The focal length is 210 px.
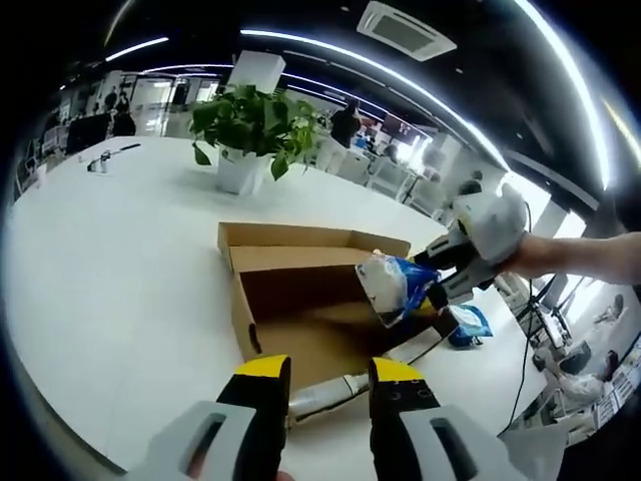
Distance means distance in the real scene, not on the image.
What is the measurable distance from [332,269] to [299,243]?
0.479 ft

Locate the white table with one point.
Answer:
(110, 271)

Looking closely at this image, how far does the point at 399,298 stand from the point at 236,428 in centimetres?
20.8

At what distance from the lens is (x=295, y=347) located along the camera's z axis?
252 mm

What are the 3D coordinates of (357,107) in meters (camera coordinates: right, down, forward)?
(0.340, -1.924, 2.138)

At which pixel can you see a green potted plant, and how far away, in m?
(250, 130), 0.360 m

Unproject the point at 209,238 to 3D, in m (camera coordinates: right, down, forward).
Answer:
(-0.222, -0.040, 0.345)

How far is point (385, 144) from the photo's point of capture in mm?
2880

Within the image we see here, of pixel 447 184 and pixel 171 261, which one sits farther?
pixel 447 184

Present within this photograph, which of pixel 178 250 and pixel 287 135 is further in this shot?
pixel 287 135

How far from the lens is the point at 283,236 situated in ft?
1.241

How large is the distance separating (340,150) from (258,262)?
2630mm

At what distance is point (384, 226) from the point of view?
723 millimetres

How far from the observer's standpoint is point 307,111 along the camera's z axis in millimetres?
410

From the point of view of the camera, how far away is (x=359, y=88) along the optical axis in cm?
424.8

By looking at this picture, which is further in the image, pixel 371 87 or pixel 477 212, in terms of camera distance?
pixel 371 87

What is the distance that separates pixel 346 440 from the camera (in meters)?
0.176

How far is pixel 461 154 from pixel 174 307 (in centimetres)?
620.5

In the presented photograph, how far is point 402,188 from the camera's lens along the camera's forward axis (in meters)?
2.685
